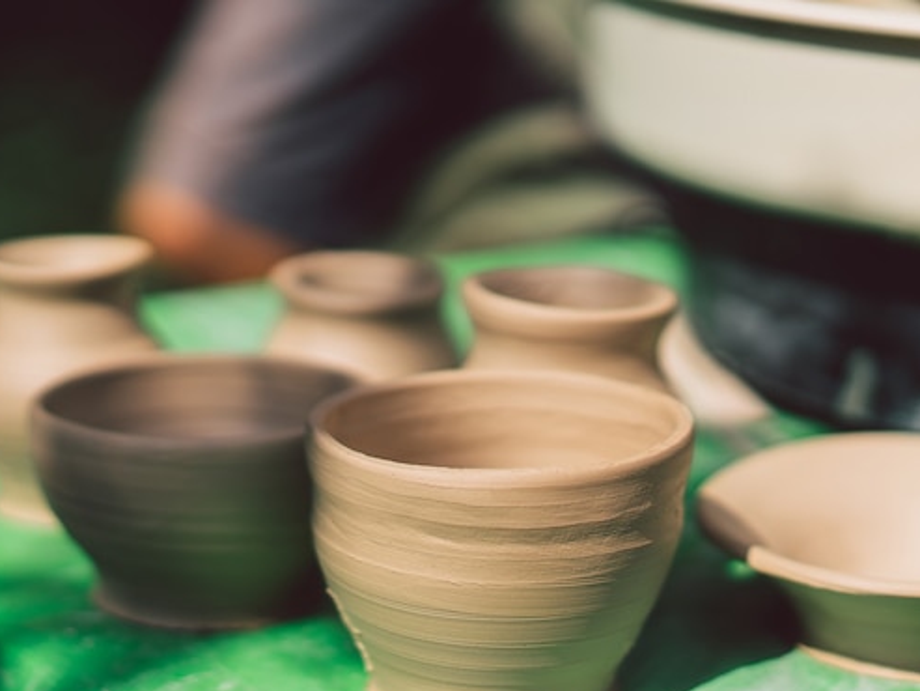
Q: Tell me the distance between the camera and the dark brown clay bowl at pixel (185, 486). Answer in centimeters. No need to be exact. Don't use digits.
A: Eighty centimetres.
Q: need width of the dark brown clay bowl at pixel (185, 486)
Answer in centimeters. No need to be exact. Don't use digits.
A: Eleven centimetres.
